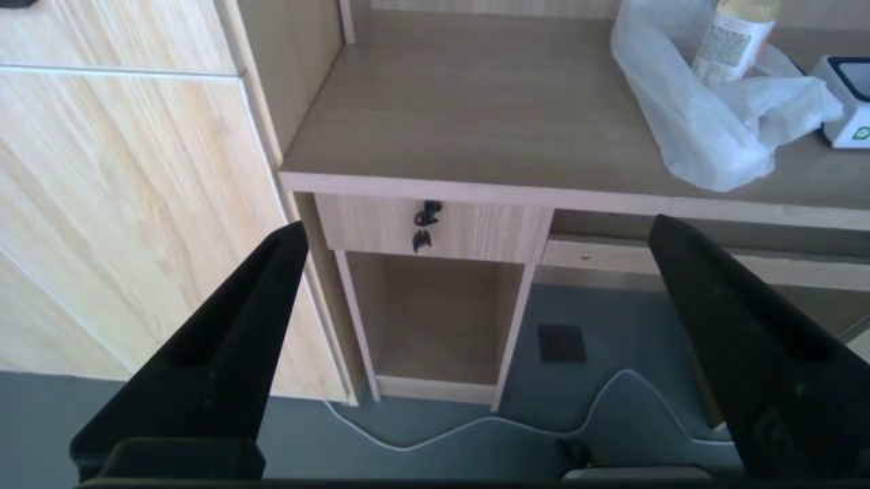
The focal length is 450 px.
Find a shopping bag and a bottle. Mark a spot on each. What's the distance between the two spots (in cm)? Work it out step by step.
Shopping bag: at (693, 125), depth ≈ 47.7 cm
Bottle: at (730, 33), depth ≈ 51.2 cm
Difference in the image plane ≈ 13.6 cm
Depth difference = 51.2 - 47.7 = 3.5 cm
Straight-line distance = √(difference in the image plane² + depth difference²) = √(13.6² + 3.5²) = 14.0 cm
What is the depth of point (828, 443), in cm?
7.2
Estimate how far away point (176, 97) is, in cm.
43.8
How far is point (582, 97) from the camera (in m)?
0.612
